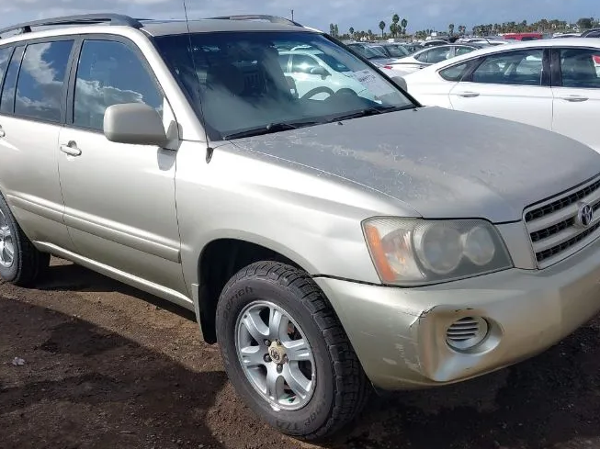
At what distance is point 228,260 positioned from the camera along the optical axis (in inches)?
126

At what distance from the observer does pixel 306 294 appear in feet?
8.63

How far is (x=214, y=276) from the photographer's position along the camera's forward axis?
3223mm

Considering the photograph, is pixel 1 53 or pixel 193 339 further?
pixel 1 53

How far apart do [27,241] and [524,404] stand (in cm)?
349

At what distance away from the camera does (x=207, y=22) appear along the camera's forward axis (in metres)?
3.83

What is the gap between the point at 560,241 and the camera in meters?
2.71

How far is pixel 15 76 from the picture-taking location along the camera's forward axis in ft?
14.9

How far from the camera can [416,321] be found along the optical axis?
2349 mm

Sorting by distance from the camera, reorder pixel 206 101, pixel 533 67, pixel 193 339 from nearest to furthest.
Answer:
pixel 206 101 → pixel 193 339 → pixel 533 67

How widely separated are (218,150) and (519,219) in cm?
133

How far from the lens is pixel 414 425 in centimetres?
299

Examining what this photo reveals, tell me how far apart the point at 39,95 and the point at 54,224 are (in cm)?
82

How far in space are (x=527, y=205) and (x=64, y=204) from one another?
2.64m

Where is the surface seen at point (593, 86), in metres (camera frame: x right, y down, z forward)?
(2.88, -1.35, 6.58)

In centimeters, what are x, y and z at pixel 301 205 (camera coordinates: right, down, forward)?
(1, -8, 263)

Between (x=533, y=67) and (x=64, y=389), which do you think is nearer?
(x=64, y=389)

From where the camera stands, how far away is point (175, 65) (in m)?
3.35

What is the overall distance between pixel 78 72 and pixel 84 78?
81 millimetres

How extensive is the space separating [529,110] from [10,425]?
5.66 meters

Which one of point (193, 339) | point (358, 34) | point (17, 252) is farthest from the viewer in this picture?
point (358, 34)

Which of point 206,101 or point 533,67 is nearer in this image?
point 206,101

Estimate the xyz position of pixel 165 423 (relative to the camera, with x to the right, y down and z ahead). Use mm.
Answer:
(-626, 931, 3120)
